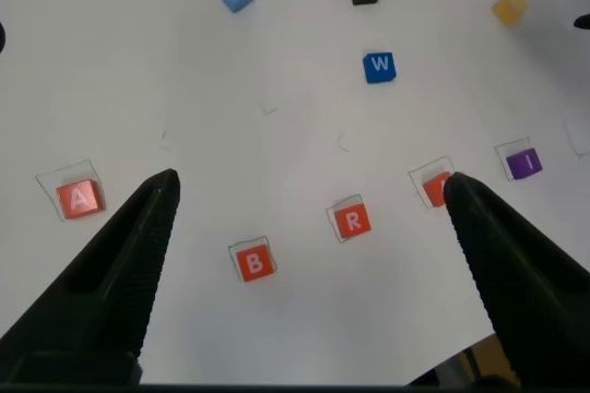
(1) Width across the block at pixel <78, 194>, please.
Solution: 1.3 inches
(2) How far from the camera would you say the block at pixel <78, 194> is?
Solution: 12.4 inches
